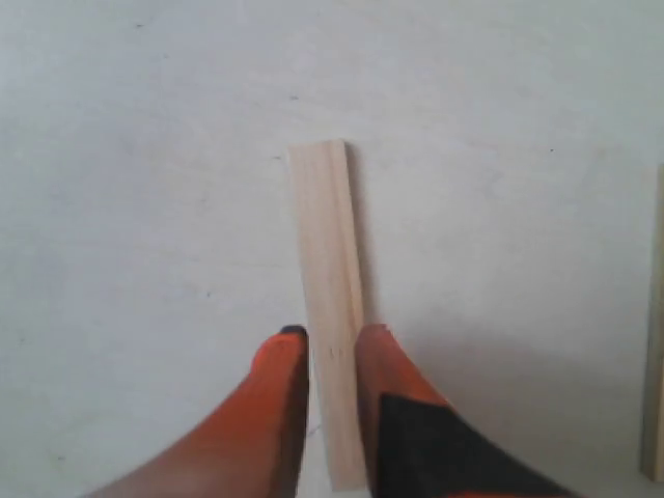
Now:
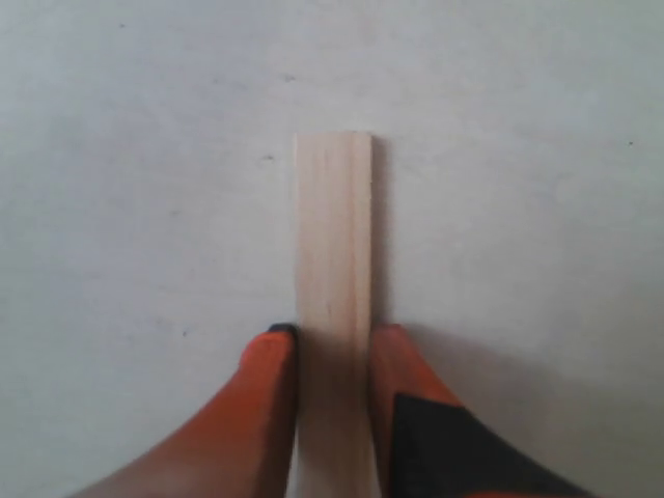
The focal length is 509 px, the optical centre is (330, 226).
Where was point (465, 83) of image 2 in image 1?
[425, 103]
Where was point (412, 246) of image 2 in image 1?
[385, 228]
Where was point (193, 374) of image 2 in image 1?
[213, 328]
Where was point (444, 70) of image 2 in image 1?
[409, 93]
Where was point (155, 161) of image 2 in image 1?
[187, 160]
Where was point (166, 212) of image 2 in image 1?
[194, 199]
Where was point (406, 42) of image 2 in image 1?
[380, 71]
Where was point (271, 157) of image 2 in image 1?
[276, 158]
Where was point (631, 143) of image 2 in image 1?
[551, 150]
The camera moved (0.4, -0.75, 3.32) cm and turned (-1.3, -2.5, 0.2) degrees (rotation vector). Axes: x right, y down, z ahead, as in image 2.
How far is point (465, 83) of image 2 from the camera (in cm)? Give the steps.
Same point in image 1: (425, 103)
Lens distortion: small
Without the rotation = (425, 103) rotated by (1.3, 2.5, -0.2) degrees = (448, 89)
Parallax in x = 448 - 465 = -17 px
Pixels from centre = 448 - 330 = 118 px
Depth = (focal length * move right - pixels from centre * move ahead) / parallax = (509 * 0.4 - 118 * 3.32) / (-17) = (203.6 - 391.76) / (-17) = -188.16 / (-17) = 11.1 cm
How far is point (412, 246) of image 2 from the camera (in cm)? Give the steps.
Same point in image 1: (385, 228)
Lens distortion: small
Without the rotation = (385, 228) rotated by (1.3, 2.5, -0.2) degrees = (408, 216)
Parallax in y = 216 - 246 = -30 px
Pixels from centre = 216 - 226 = -10 px
Depth = (focal length * move down - pixels from centre * move ahead) / parallax = (509 * (-0.75) - (-10) * 3.32) / (-30) = (-381.75 - (-33.2)) / (-30) = -348.55 / (-30) = 11.6 cm
